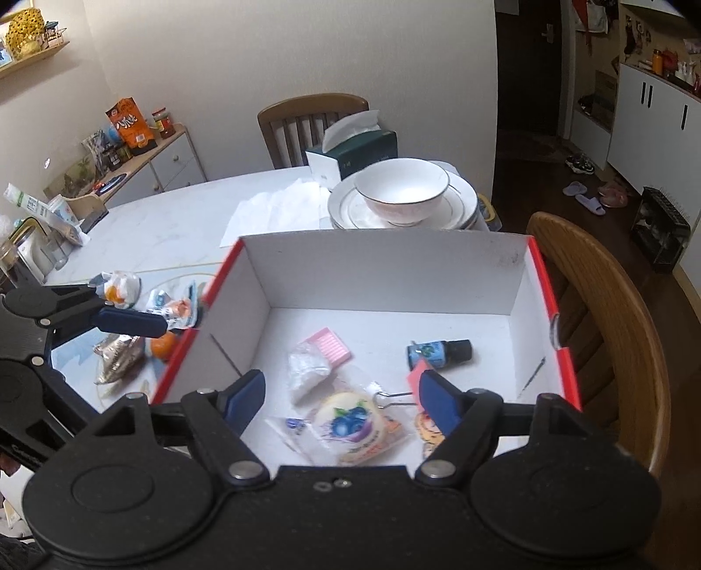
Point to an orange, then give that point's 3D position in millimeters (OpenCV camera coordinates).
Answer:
[162,347], at (-213, 56, 342)

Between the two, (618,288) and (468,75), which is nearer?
(618,288)

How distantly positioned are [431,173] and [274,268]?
0.761ft

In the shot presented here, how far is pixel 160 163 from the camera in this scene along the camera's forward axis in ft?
3.421

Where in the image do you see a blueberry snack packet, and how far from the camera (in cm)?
(351, 421), 23.3 cm

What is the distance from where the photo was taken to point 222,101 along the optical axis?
108.9 cm

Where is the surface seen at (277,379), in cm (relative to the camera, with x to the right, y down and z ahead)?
(-6.6, 8.0, 31.8)

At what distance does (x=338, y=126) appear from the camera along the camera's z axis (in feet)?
1.603

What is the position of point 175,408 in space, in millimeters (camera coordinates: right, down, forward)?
(-49, 32, 82)

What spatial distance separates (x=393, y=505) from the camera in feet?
0.153

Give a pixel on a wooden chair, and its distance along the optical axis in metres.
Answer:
(614,316), 0.295 metres

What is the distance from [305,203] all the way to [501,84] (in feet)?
8.540

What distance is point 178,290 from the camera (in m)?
0.447

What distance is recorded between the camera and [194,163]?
49.98 inches

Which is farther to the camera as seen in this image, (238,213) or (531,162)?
(531,162)

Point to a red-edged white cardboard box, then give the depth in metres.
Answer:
[386,272], 0.313 metres

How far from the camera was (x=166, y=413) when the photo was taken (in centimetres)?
7.7

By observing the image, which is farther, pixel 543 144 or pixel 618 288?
pixel 543 144

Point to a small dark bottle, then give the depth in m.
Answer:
(438, 351), 0.283 m

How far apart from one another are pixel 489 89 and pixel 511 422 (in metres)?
1.299

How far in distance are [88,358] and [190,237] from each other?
0.923 feet

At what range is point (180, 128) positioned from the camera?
3.809 ft
